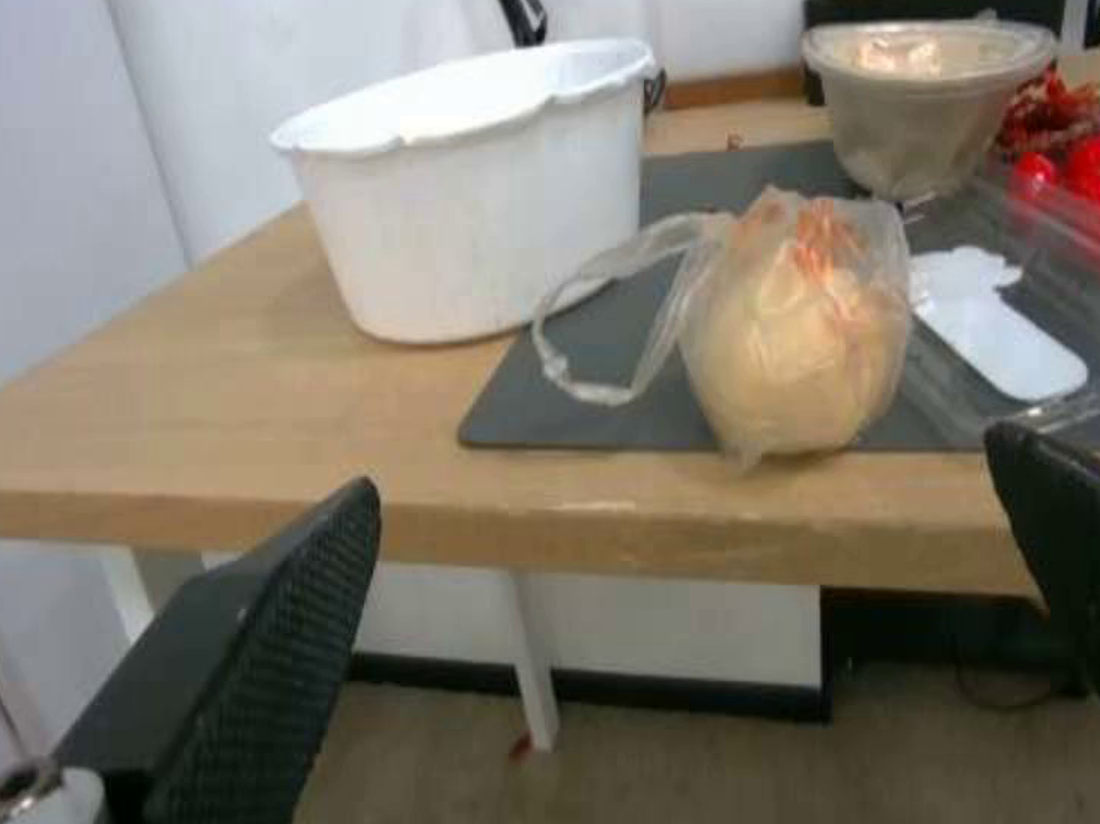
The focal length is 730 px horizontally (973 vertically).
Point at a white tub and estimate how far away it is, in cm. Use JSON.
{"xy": [474, 188], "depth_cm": 36.3}
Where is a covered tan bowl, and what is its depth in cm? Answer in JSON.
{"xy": [926, 96], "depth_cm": 38.8}
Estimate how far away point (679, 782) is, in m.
1.030
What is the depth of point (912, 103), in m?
0.397
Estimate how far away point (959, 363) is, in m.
0.300
